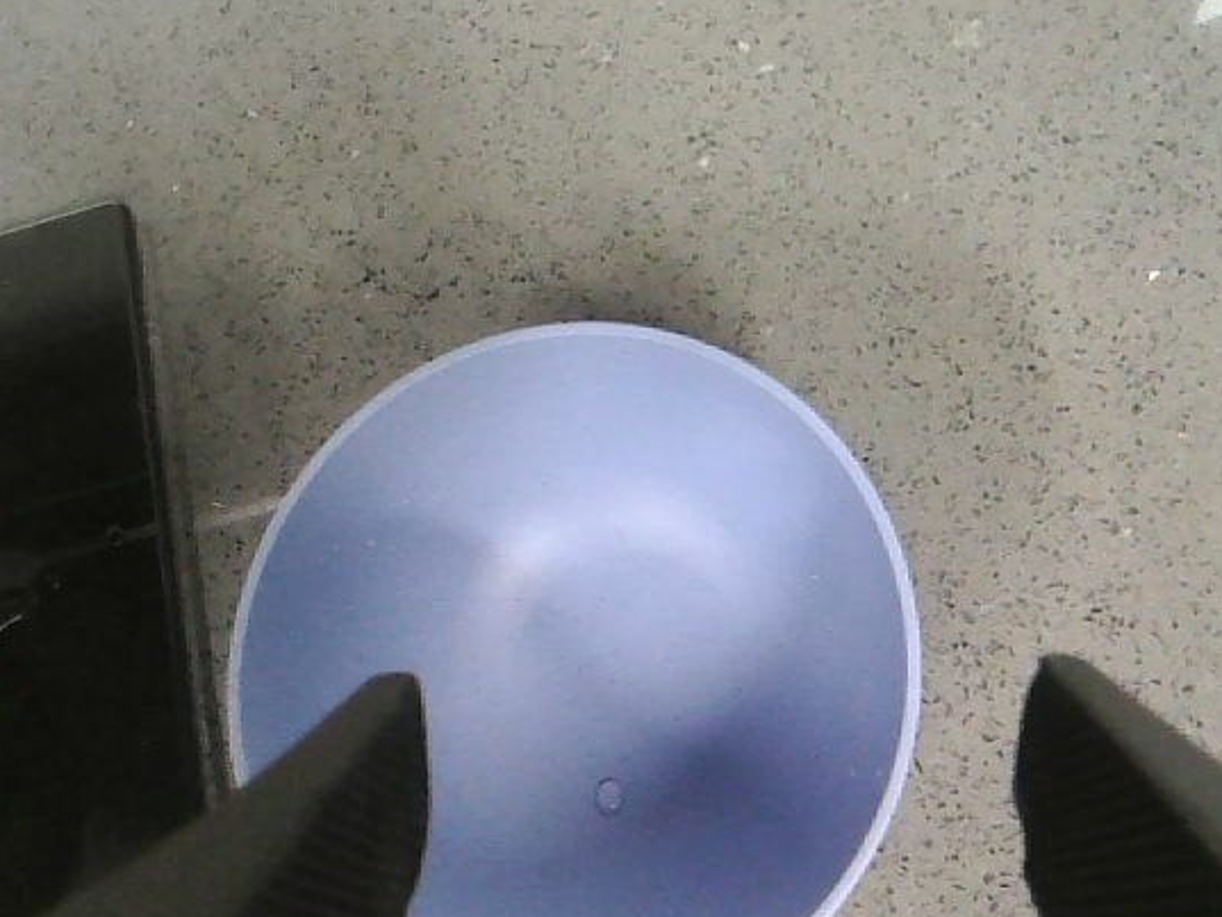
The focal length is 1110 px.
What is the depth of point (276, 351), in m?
0.347
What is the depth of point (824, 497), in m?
0.262
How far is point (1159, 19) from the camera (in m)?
0.343
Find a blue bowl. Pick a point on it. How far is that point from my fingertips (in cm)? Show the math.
Where the fingertips would meet: at (739, 745), depth ≈ 11.7 cm
Blue bowl: at (629, 567), depth ≈ 30.6 cm
Ahead = object depth - fingertip depth = 30.6 - 11.7 = 18.9 cm
Right of the fingertips ≈ -2.9 cm
Down from the fingertips ≈ 0.3 cm
Total distance = √(ahead² + right² + down²) = √(18.9² + (-2.9)² + 0.3²) = 19.1 cm
